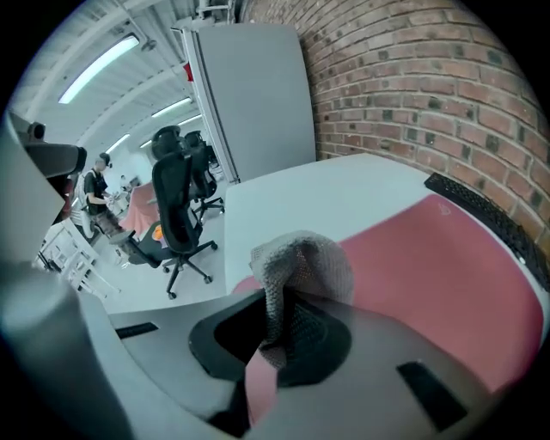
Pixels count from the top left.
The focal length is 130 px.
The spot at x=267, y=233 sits 0.191 m from the camera.
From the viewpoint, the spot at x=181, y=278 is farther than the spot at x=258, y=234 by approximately 0.846 m.
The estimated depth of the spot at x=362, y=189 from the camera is 0.235 m.
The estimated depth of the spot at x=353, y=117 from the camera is 0.431 m.
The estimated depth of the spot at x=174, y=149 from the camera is 0.557 m.
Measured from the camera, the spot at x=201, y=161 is 1.377 m away.
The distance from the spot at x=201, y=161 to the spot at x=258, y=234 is 1.667 m.
